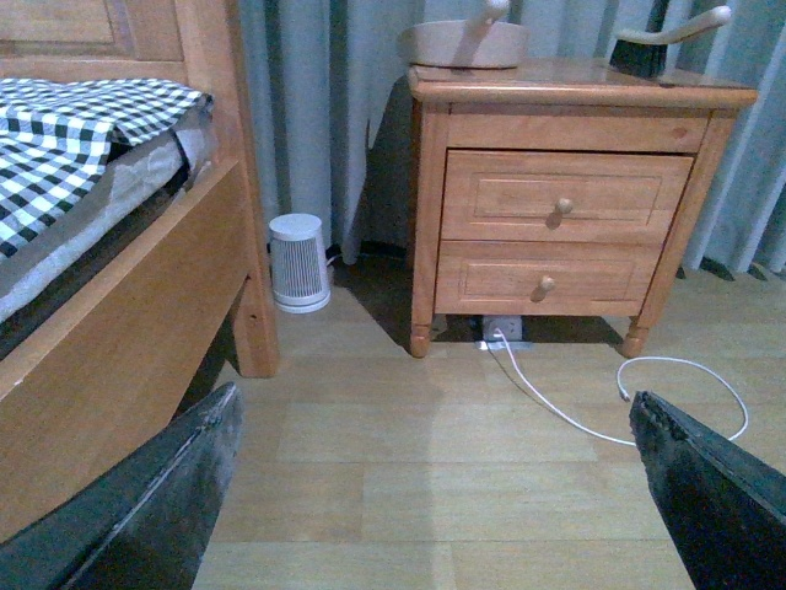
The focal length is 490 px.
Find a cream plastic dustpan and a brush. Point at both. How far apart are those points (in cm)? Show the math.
Cream plastic dustpan: pixel (482, 42), depth ≈ 73.5 cm
Brush: pixel (640, 52), depth ≈ 75.3 cm
Difference in the image plane ≈ 25.0 cm
Depth difference = 75.3 - 73.5 = 1.8 cm
Total distance = √(difference in the image plane² + depth difference²) = √(25.0² + 1.8²) = 25.1 cm
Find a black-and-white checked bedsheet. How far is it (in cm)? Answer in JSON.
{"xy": [58, 128], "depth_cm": 39.9}
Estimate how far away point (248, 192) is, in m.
0.687
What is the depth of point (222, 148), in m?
0.654
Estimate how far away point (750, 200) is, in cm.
116.3
